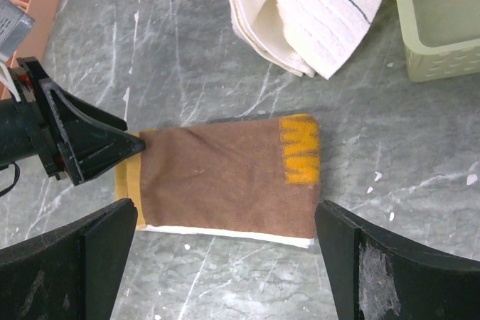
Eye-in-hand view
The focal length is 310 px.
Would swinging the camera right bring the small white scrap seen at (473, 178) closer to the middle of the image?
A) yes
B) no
A

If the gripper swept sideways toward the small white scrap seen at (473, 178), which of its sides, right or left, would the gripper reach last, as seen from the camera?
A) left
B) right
B

